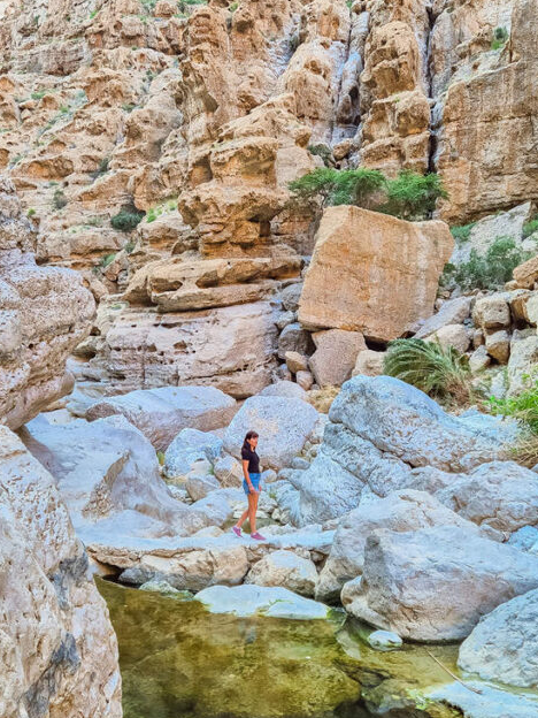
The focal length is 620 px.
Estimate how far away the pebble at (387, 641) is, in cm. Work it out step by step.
Opposite edges: (367, 638), (403, 643)
Actual span ≈ 23.2 cm
Span in pixels = √((403 − 367)² + (643 − 638)²) = 36 px
Depth = focal length × actual span ÷ span in pixels = 620 × 23.2 ÷ 36 = 399.6 cm
